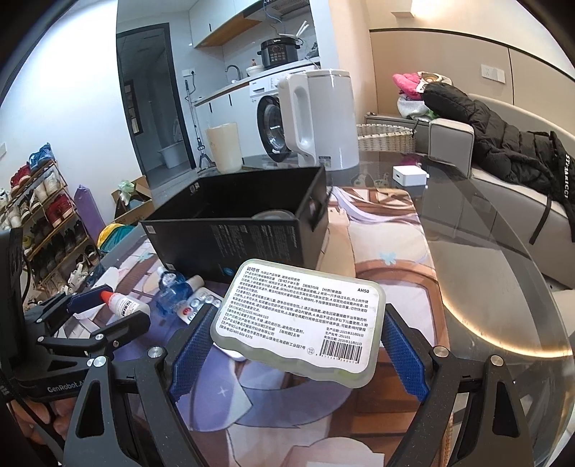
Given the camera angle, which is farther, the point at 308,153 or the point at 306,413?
the point at 308,153

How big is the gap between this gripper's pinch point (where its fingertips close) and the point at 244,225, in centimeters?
7.1

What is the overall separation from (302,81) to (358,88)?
1.074 m

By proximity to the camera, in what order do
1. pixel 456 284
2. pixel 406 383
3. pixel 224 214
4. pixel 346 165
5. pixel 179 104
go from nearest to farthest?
pixel 406 383 < pixel 456 284 < pixel 224 214 < pixel 346 165 < pixel 179 104

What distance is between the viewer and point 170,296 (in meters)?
0.166

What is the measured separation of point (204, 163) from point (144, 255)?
2454mm

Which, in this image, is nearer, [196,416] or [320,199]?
[196,416]

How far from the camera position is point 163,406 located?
4.2 centimetres

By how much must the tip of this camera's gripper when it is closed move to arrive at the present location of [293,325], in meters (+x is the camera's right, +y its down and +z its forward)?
(-0.003, -0.003, -0.036)

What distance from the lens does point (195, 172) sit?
2316 mm

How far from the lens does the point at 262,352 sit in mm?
87

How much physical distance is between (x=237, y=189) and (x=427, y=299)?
0.811 feet

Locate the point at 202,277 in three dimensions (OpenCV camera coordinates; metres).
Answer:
(-0.100, 0.030, 0.213)

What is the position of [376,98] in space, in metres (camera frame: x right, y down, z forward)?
(0.570, -1.104, 1.266)

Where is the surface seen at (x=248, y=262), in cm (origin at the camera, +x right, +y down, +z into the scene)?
(-2.7, 0.7, 11.9)

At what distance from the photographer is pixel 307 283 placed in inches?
4.19

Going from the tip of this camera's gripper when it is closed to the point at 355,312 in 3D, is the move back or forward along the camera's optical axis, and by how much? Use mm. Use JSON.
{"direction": "back", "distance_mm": 35}

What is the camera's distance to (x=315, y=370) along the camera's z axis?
0.081 metres

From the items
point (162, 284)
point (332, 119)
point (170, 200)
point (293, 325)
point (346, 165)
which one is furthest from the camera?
point (346, 165)

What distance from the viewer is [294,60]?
45.09 inches

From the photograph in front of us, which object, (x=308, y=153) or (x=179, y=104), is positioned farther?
(x=179, y=104)

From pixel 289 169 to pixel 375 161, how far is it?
1.075 feet

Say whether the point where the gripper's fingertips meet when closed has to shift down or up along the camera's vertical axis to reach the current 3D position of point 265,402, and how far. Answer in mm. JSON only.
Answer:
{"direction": "down", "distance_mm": 62}

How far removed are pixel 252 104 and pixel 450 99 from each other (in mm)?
1385

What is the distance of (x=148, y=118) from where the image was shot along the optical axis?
10.090ft

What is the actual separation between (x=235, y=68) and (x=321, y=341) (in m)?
2.820

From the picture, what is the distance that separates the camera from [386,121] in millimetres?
1057
